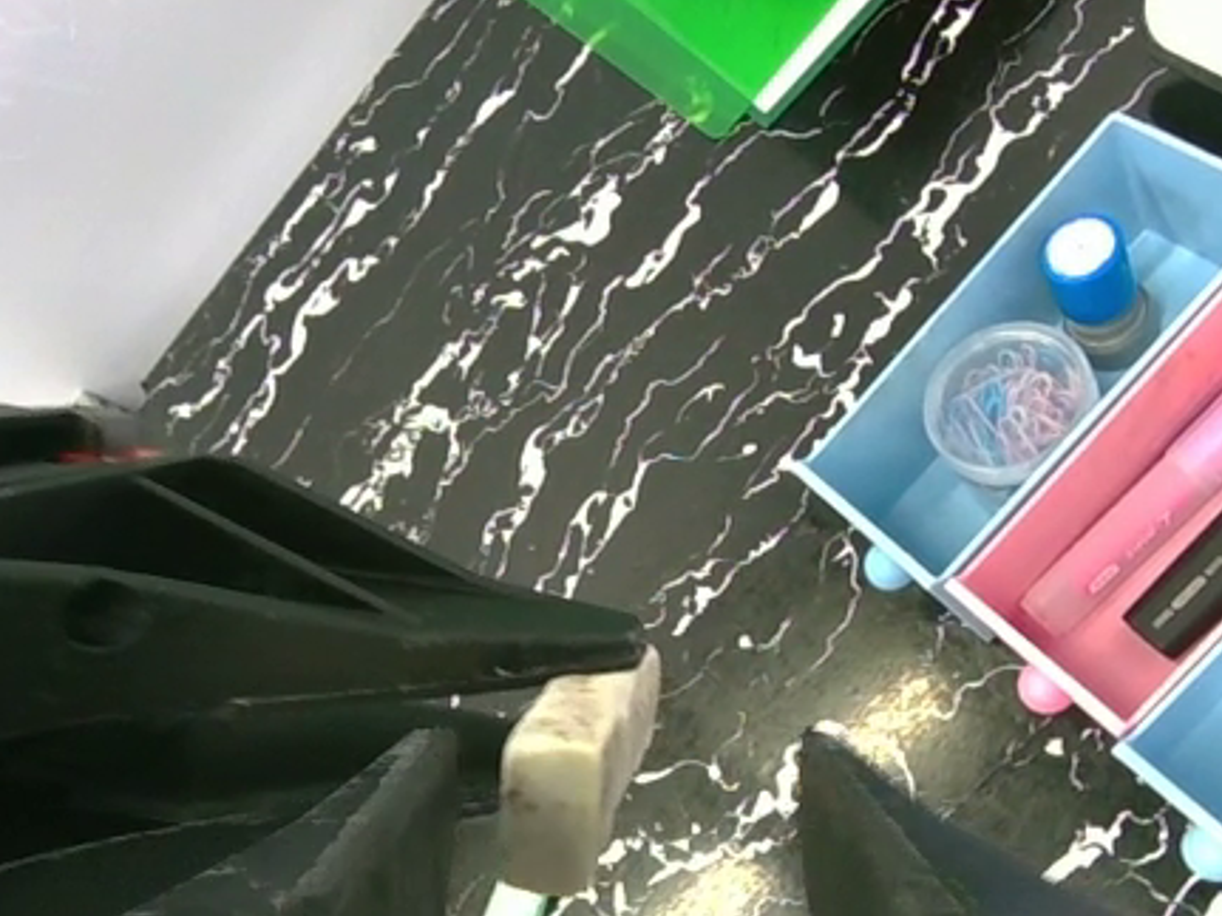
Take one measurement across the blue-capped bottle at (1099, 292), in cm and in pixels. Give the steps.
True size: about 2.7 cm
Edge pixels: (1060, 308), (1136, 278)
Size in pixels = sqrt((1136 - 1060)^2 + (308 - 278)^2) = 82 px
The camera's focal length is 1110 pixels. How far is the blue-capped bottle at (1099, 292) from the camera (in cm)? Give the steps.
Depth = focal length * true size / size in pixels = 1110 * 2.7 / 82 = 36.5 cm
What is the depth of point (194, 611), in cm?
13.4
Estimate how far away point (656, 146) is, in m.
0.581
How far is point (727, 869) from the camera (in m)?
0.468
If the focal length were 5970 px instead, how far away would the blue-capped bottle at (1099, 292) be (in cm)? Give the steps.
Depth = focal length * true size / size in pixels = 5970 * 2.7 / 82 = 196.6 cm
